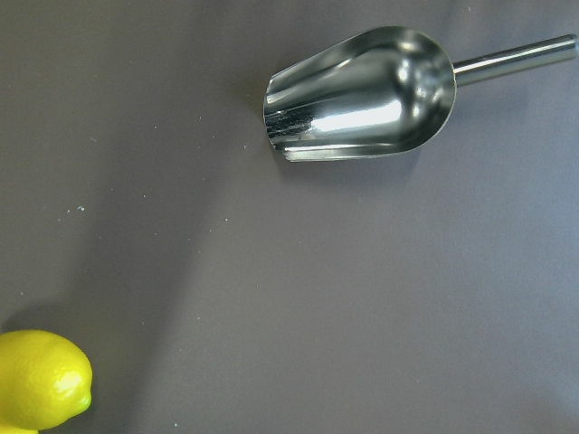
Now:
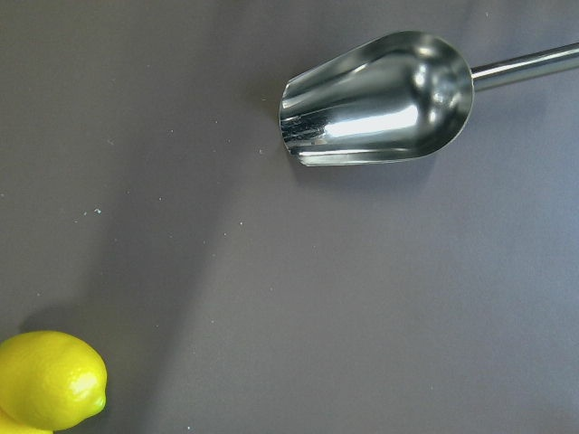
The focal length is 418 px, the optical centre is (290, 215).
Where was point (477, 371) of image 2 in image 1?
[462, 363]
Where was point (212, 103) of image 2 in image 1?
[196, 99]
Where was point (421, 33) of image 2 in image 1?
[403, 28]
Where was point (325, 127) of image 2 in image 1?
[311, 123]
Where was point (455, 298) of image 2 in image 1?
[440, 292]
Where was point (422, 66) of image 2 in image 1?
[405, 61]
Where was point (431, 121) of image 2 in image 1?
[415, 116]
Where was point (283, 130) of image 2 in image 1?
[268, 126]
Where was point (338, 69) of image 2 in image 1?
[323, 63]
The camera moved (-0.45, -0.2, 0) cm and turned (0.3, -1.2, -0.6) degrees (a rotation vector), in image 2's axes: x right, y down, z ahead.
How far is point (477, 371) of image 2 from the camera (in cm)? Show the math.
Match in image 1: (462, 363)
Lens distortion: small
Without the rotation = (462, 363) rotated by (-0.3, 1.2, 0.6) degrees = (471, 369)
Shift in x = 471 - 477 = -6 px, too small to triangulate
Depth by eye ≈ 36.6 cm
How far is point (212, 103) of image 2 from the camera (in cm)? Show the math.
Match in image 1: (196, 99)
Lens distortion: small
Without the rotation = (196, 99) rotated by (-0.3, 1.2, 0.6) degrees = (206, 101)
Shift in x = 206 - 212 = -6 px, too small to triangulate
Depth by eye ≈ 35.0 cm
